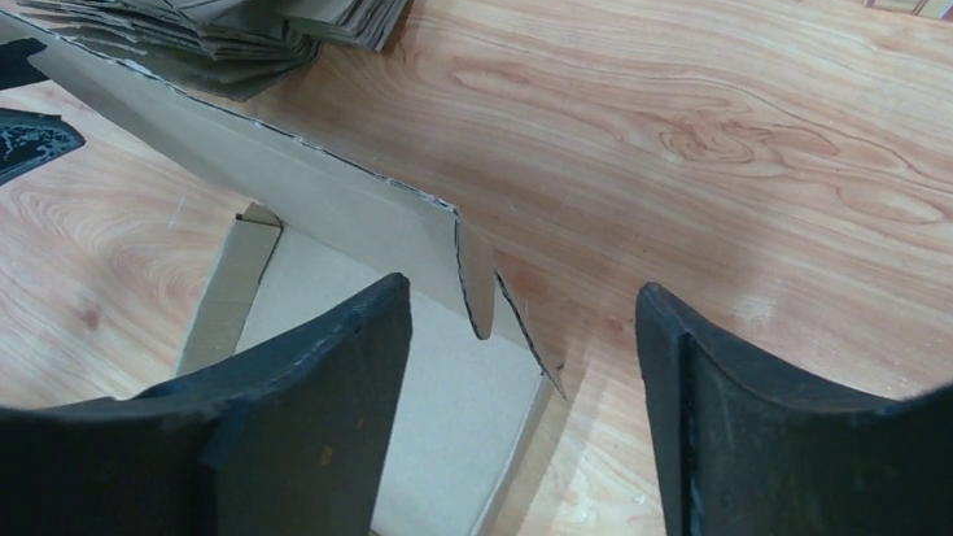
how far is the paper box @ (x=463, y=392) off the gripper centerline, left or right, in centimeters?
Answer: left 3.8 centimeters
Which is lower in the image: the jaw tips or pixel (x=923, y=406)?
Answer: pixel (x=923, y=406)
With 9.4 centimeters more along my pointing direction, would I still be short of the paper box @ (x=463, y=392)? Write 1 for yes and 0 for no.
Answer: 0
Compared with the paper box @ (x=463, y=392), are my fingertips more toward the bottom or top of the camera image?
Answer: top
